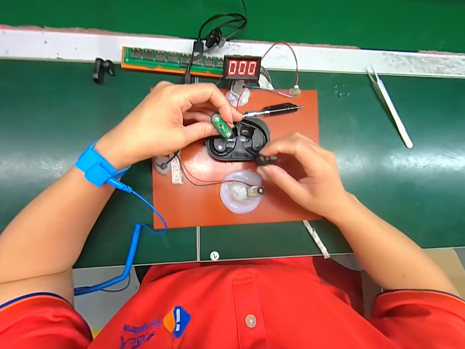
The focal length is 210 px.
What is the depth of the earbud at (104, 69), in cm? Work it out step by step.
Edge pixels: (99, 57), (99, 84)
Actual size across the line of sight ≈ 3.8 cm
Apparent size = 84 − 57 = 27 px
Distance = focal length × actual size ÷ apparent size = 210 × 3.8 ÷ 27 = 29.6 cm
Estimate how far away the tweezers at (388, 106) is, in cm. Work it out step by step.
Edge pixels: (369, 67), (409, 148)
Actual size across the line of sight ≈ 15.3 cm
Apparent size = √((409 − 369)² + (148 − 67)²) = 90 px
Distance = focal length × actual size ÷ apparent size = 210 × 15.3 ÷ 90 = 35.7 cm
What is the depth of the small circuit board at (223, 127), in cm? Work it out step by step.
Edge pixels: (212, 115), (231, 137)
Actual size across the line of sight ≈ 3.5 cm
Apparent size = √((231 − 212)² + (137 − 115)²) = 29 px
Distance = focal length × actual size ÷ apparent size = 210 × 3.5 ÷ 29 = 25.3 cm
